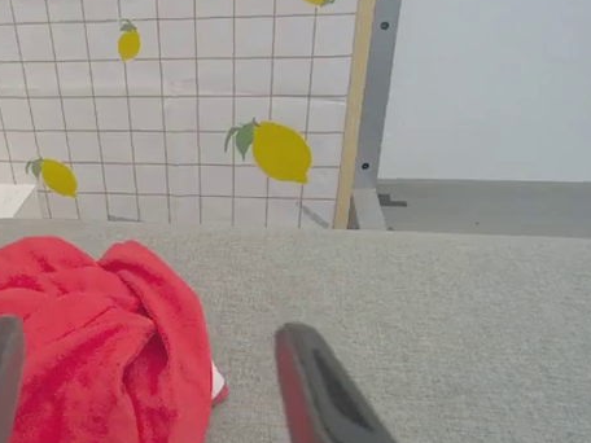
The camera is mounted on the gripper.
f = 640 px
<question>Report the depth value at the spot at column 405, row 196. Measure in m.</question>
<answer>1.169 m</answer>
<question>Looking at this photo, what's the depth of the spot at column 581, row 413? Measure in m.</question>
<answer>0.298 m</answer>
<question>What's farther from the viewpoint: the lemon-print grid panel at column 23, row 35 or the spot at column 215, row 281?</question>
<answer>the lemon-print grid panel at column 23, row 35</answer>
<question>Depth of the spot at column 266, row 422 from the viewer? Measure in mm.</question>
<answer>274 mm</answer>
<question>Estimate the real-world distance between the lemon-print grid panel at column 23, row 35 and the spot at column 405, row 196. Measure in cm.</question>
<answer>66.9 cm</answer>
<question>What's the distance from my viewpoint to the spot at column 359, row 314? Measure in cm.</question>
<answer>34.9 cm</answer>
